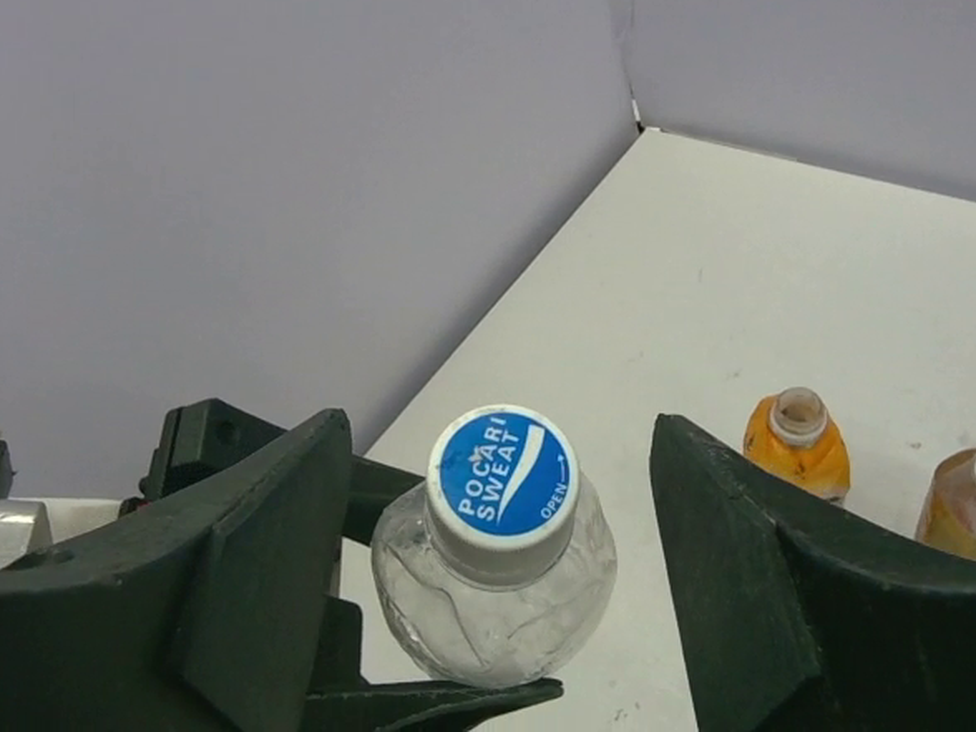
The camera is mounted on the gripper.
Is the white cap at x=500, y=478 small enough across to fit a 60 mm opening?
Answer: Yes
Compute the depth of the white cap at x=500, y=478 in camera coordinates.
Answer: 0.132 m
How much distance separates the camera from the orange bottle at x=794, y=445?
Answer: 0.418 m
